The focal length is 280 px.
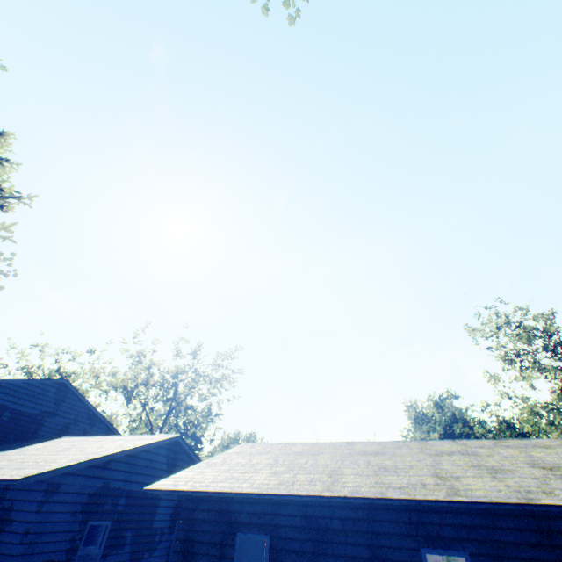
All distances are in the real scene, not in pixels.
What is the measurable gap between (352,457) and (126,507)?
8938mm

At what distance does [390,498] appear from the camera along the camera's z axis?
668 centimetres

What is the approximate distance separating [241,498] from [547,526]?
309 inches

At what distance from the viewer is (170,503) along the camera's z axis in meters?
13.0

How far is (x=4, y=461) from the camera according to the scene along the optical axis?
9.98 metres

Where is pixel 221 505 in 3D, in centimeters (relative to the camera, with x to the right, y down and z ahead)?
(-188, 710, 889)

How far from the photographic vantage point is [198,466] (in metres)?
10.7

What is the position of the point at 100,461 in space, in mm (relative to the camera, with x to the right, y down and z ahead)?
(-6261, 6261, 9750)

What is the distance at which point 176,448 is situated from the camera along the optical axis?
13906 mm

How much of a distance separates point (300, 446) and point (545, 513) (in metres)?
8.55

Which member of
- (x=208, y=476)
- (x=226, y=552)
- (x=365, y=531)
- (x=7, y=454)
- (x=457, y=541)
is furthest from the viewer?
(x=7, y=454)

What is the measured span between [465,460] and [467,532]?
265 centimetres

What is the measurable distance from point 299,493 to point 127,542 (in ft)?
27.5

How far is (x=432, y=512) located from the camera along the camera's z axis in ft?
23.7

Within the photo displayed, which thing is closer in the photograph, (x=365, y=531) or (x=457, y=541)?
(x=457, y=541)

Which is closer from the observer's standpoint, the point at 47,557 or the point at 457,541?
the point at 457,541

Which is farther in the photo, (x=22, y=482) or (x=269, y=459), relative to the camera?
(x=269, y=459)

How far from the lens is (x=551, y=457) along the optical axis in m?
8.66

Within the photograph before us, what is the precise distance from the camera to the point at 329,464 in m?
9.67

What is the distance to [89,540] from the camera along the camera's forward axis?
16422 mm

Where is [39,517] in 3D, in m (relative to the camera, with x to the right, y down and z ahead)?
(-7.12, 6.97, 8.27)

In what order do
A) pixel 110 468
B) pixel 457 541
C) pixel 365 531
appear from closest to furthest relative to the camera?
pixel 457 541 → pixel 365 531 → pixel 110 468

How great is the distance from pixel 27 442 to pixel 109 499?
8406 millimetres
